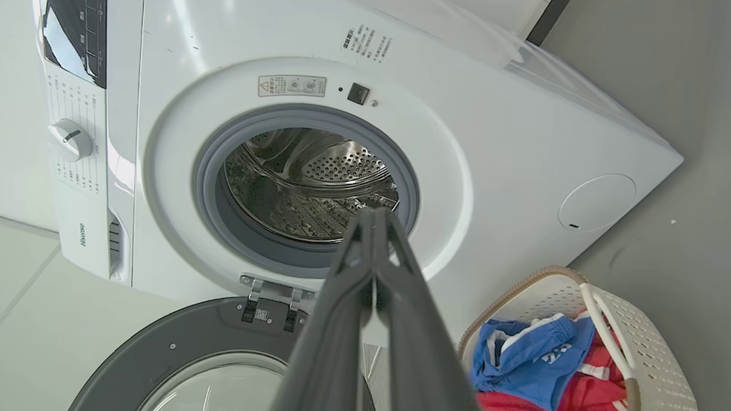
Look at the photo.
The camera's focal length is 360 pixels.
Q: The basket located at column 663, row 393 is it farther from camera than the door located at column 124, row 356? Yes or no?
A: no
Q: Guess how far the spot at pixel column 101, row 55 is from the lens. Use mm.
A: 397
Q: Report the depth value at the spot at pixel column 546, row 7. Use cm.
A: 88.5
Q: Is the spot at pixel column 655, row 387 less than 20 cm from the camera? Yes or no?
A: no
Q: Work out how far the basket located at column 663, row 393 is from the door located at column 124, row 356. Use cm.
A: 70.1
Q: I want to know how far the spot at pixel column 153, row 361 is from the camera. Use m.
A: 0.549
